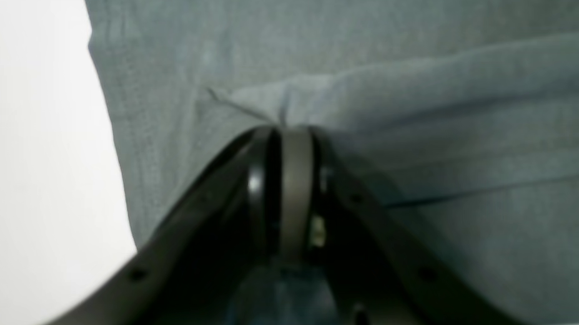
Of the spot at x=494, y=287 and the spot at x=65, y=238, the one farther from the camera is the spot at x=65, y=238.
The depth of the spot at x=439, y=121 is 12.6 cm.
When the spot at x=401, y=244 and the spot at x=64, y=183 are compared by camera distance, the farther is the spot at x=64, y=183.
Between the spot at x=65, y=238 and the spot at x=494, y=287, the distance is 18.5 cm.
Relative to the camera, the spot at x=516, y=242 sits at a depth of 12.6 cm.
Measured point to point, the spot at x=401, y=244 and the spot at x=439, y=121 are 7.1 cm apart.
The distance from the spot at x=64, y=183 to the spot at x=218, y=43 is 9.6 cm.
